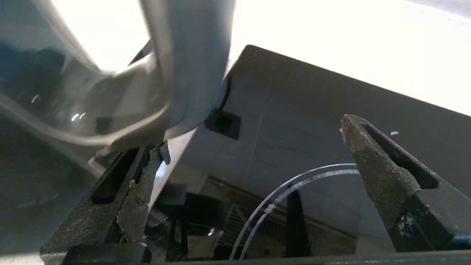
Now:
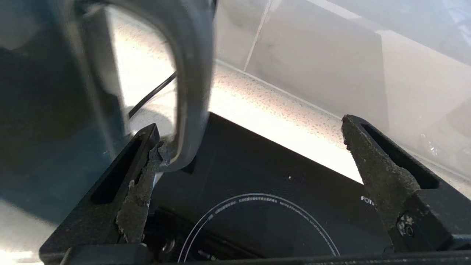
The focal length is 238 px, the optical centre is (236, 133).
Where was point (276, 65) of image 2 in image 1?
out of view
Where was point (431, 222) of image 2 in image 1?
on the gripper
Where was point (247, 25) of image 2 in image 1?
out of view
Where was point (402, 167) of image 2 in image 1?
on the gripper
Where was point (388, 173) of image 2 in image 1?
on the gripper
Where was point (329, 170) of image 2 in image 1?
out of view
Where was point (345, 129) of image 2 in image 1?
on the gripper
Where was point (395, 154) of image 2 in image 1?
on the gripper
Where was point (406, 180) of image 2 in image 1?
on the gripper
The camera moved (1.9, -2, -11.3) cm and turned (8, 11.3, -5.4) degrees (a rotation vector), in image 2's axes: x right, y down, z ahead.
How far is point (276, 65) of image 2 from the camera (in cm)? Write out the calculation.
In image 1: out of view, so can't triangulate
Depth by eye ≈ 32.5 cm
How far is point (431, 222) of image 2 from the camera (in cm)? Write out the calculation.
In image 1: it moves with the camera, so can't triangulate
Depth by eye ≈ 6.3 cm
